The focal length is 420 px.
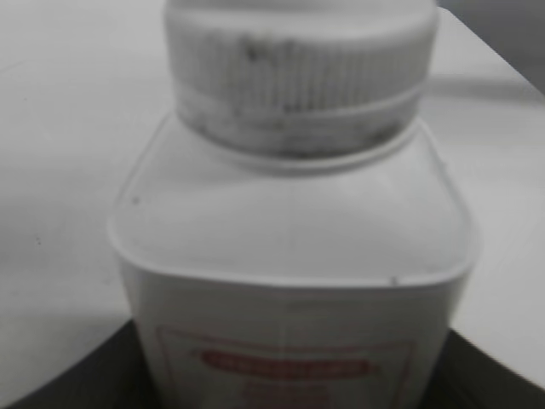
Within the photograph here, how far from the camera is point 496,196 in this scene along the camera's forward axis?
21.8 centimetres

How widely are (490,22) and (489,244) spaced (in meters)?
0.53

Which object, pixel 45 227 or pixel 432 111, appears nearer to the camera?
pixel 45 227

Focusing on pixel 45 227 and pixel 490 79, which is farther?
pixel 490 79

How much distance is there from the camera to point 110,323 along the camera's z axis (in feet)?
0.48

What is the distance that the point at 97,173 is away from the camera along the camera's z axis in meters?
0.21

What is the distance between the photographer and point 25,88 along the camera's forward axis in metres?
0.28

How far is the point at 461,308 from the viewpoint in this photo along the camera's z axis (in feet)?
0.53

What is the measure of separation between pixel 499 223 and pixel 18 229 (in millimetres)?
217

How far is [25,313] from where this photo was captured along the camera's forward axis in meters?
0.15

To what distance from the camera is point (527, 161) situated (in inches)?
9.79

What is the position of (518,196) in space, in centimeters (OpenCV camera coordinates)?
(12.8, 0.3, 22.0)

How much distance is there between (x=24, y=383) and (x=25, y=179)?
0.11 metres

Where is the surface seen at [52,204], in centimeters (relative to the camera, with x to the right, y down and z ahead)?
(-10.1, 0.7, 19.3)

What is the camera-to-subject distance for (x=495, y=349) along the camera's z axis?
0.15 metres

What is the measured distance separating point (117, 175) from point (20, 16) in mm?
298

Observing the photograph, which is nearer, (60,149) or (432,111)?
(60,149)

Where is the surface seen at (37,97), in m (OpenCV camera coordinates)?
(-0.153, -0.060, 0.275)

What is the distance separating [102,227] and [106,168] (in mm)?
46

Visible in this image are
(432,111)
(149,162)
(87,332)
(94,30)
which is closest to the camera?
(87,332)

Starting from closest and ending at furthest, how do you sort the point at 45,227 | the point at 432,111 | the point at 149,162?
the point at 45,227, the point at 149,162, the point at 432,111

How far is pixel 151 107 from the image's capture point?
27.4 cm

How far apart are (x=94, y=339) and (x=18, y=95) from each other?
20.5cm
